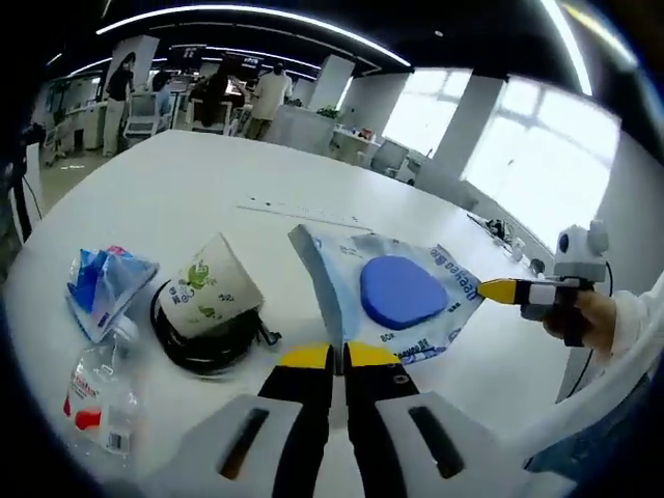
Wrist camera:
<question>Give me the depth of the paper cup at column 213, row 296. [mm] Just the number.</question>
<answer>142</answer>
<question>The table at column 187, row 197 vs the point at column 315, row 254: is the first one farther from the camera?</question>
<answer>Yes</answer>
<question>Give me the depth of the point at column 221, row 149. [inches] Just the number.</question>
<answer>23.3</answer>
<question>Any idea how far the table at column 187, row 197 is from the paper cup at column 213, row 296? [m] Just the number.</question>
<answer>0.293</answer>
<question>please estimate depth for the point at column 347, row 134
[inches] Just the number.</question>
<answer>122.1</answer>
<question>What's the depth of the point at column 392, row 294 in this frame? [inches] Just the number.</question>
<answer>6.4</answer>
